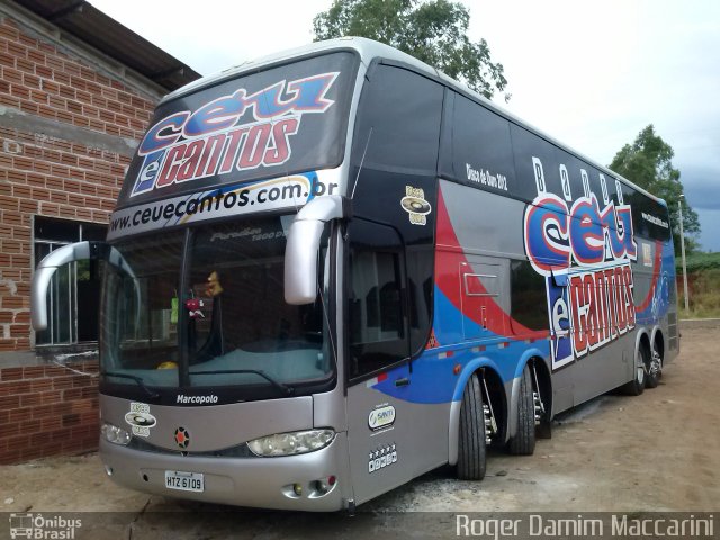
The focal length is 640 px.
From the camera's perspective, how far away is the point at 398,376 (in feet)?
15.8

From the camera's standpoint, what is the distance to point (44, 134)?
7.43 m

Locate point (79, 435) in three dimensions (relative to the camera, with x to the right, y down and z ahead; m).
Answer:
(-3.28, 1.94, 7.50)

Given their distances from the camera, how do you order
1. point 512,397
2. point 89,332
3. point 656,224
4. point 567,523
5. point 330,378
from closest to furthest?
point 330,378, point 567,523, point 512,397, point 89,332, point 656,224

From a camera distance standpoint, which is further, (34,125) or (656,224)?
(656,224)

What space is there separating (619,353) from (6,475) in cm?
858

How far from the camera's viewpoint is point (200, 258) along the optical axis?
454 cm

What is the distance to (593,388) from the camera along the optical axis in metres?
9.18

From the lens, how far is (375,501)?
5516 mm

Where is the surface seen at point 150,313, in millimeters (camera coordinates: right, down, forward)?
(-1571, 324, 4801)

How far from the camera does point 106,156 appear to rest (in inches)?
321

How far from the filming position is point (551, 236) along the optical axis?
805cm

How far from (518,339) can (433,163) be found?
239 cm

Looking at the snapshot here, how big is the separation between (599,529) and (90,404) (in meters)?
5.75

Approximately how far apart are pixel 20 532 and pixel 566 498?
454 cm

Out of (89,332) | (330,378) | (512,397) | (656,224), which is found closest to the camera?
(330,378)

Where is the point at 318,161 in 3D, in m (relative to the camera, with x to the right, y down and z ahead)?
(-0.29, -0.76, 4.47)

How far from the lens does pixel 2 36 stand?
7.11m

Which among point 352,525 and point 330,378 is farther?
point 352,525

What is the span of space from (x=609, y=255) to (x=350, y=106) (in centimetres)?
661

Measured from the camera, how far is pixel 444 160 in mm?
5852

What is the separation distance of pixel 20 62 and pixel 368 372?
5.70 metres

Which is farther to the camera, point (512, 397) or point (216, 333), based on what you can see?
point (512, 397)
